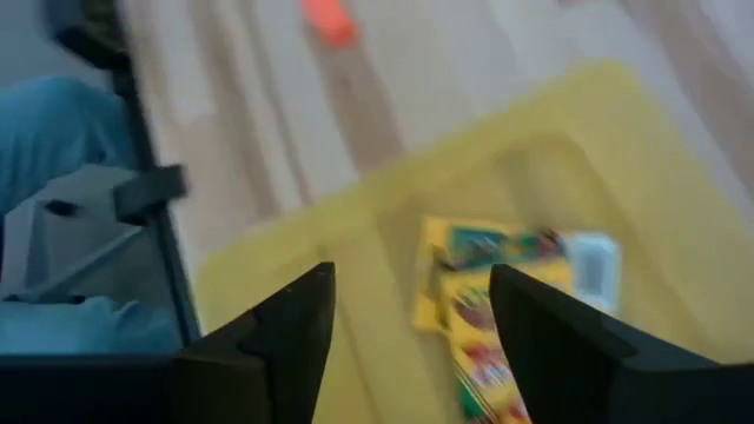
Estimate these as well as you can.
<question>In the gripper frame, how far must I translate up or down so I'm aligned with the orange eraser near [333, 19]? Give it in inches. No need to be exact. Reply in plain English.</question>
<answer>The gripper's vertical error to the orange eraser near [333, 19], expressed in its own frame, is 4 inches up.</answer>
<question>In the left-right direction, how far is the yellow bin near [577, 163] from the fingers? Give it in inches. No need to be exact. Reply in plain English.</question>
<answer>I need to move sideways to line up with the yellow bin near [577, 163], and the move is 5 inches right.</answer>
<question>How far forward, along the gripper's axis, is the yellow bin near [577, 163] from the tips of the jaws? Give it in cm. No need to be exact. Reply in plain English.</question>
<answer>Only counting the approach direction, the yellow bin near [577, 163] is forward of the fingertip plane by 15 centimetres.</answer>
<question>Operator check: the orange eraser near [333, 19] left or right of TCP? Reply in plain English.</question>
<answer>The side of the gripper that the orange eraser near [333, 19] is on is the left.</answer>
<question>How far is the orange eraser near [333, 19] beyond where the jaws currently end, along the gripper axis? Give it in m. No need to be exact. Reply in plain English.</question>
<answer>In the gripper's forward direction, the gap from the tips to the orange eraser near [333, 19] measures 0.22 metres.</answer>
